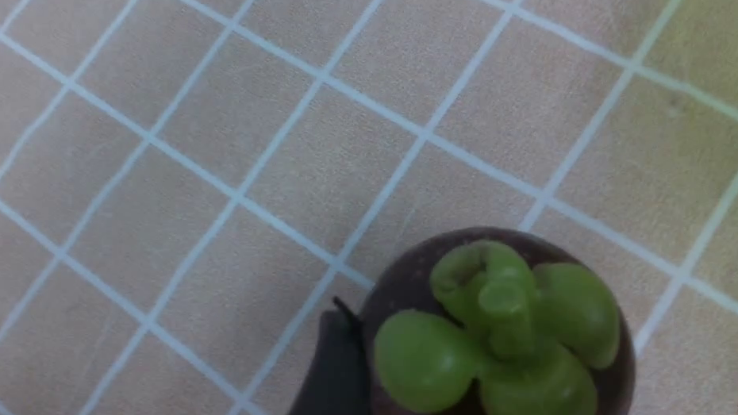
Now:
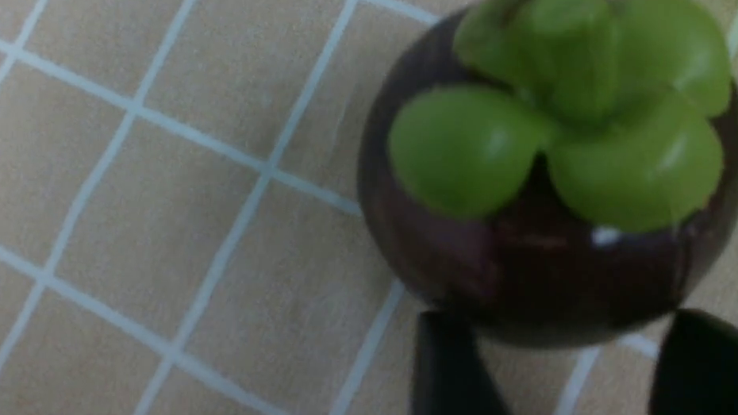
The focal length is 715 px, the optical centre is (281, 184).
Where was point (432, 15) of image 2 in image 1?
[484, 162]
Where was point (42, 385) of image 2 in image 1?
[134, 408]
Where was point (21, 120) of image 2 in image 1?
[145, 193]
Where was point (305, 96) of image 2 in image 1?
[374, 210]
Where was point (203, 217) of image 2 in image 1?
[281, 293]
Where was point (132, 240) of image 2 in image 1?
[221, 303]
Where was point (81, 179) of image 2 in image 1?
[187, 248]
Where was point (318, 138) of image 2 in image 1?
[381, 245]
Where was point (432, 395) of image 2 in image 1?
on the gripper
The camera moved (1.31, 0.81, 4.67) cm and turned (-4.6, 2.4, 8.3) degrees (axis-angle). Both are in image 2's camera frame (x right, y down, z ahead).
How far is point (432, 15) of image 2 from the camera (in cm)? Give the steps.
Same point in image 1: (484, 162)
Lens distortion: small
Corrected for the turn = (484, 162) rotated by (4.6, -2.4, -8.3) degrees = (444, 78)
Parallax in y = 78 - 15 = 63 px
Pixels from centre = 78 - 184 = -106 px
Depth = (focal length × move down - pixels from centre × move ahead) / parallax = (715 × 0.81 - (-106) × 4.67) / 63 = (579.15 - (-495.02)) / 63 = 1074.17 / 63 = 17.1 cm
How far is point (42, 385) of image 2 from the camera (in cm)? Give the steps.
Same point in image 1: (134, 408)
Lens distortion: small
Corrected for the turn = (134, 408) rotated by (4.6, -2.4, -8.3) degrees = (136, 369)
Parallax in x = 136 - 42 = 94 px
Pixels from centre = 136 - 281 = -145 px
Depth = (focal length × move right - pixels from centre × move ahead) / parallax = (715 × 1.31 - (-145) × 4.67) / 94 = (936.65 - (-677.15)) / 94 = 1613.8 / 94 = 17.2 cm
